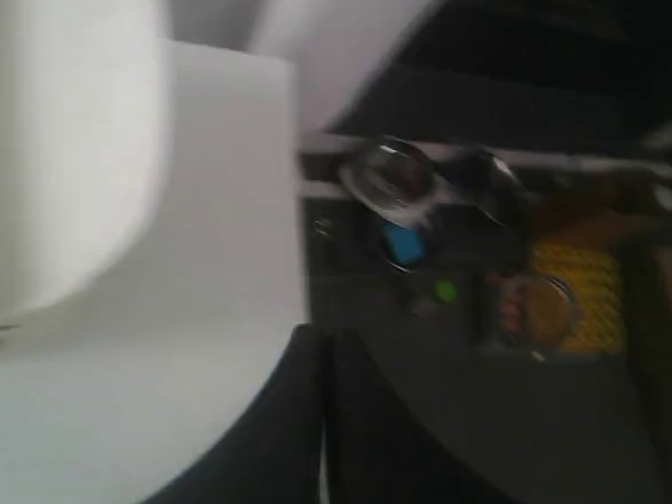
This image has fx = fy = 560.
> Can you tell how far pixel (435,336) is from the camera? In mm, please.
Its depth is about 781 mm.
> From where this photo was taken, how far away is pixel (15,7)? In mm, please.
Maybe 392 mm.
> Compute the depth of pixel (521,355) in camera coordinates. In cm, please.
I'd say 82.5 cm.
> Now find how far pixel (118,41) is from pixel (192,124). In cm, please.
Straight line: 20.8 cm.
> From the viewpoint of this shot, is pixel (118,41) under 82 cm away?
Yes
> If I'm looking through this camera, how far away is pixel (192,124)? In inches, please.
Roughly 21.1 in from the viewpoint.
